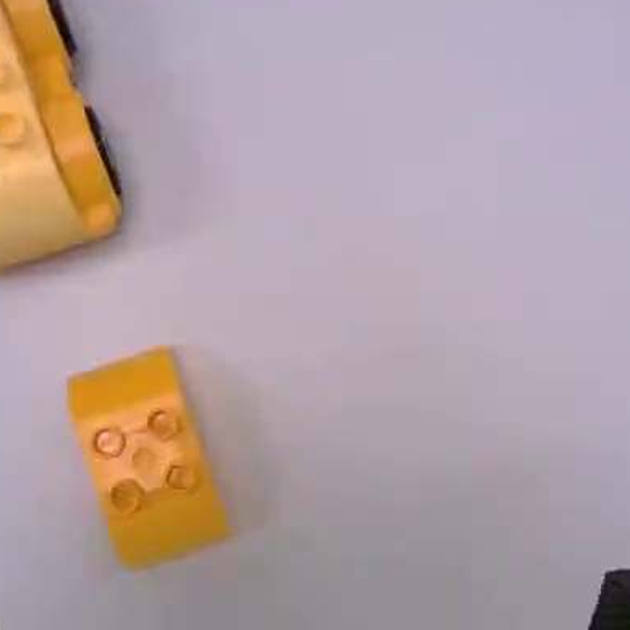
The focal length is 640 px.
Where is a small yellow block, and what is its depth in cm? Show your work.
Location: (130, 412)
Endpoints: (114, 363), (178, 556)
Size in the image = √((178 − 114)² + (556 − 363)²) = 203 px
Physical size ≈ 6.1 cm
Distance = focal length × physical size / size in the image = 640 × 6.1 / 203 = 19.2 cm
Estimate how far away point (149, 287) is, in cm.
20.6
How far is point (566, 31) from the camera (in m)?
0.228
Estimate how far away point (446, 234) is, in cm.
21.8
